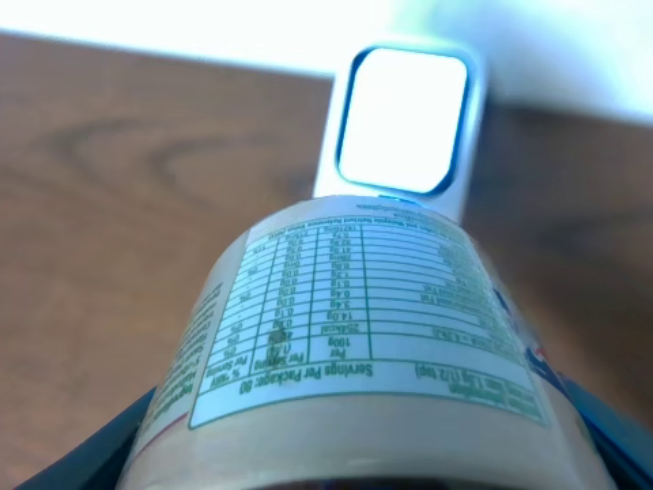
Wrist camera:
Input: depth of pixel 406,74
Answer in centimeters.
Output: 25.4 centimeters
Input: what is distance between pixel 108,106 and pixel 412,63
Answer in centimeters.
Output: 26.4 centimeters
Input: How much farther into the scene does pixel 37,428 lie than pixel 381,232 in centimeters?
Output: 22.8 centimeters
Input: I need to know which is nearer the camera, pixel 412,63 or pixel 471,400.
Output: Pixel 471,400
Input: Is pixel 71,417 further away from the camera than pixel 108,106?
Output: No
